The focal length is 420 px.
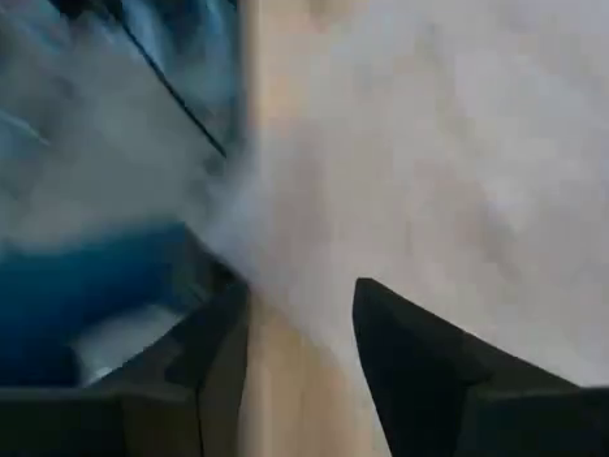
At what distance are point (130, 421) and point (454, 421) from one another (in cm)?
4.9

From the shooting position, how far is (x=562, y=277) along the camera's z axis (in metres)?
0.189

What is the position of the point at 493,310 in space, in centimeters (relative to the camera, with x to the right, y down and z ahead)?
(8.3, 3.6, 19.4)

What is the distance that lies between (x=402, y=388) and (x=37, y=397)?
0.064 meters

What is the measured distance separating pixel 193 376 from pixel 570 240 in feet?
0.624

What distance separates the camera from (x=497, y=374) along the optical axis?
0.210 feet

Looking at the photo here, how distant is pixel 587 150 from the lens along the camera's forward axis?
0.207 meters

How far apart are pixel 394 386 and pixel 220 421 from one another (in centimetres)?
3.4

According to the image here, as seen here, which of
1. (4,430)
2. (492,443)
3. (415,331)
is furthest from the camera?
(415,331)

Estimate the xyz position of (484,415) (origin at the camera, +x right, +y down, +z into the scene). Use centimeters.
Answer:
(2.3, 2.4, 5.6)

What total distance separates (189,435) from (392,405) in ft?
0.156

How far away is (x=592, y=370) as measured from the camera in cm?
17.2

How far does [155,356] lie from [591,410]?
0.178ft

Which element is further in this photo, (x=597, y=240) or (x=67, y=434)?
(x=597, y=240)

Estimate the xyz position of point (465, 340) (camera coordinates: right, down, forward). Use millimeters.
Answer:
(28, 19, 75)

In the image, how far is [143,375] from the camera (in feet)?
0.187

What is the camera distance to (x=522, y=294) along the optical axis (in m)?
0.192

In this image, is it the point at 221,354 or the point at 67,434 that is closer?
the point at 67,434

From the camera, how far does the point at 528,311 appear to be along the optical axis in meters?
0.189

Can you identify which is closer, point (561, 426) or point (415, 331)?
point (561, 426)

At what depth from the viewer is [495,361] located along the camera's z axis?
6.8 cm

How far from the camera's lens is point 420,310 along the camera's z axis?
3.46 inches

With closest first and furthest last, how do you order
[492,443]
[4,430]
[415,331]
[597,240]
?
[4,430], [492,443], [415,331], [597,240]
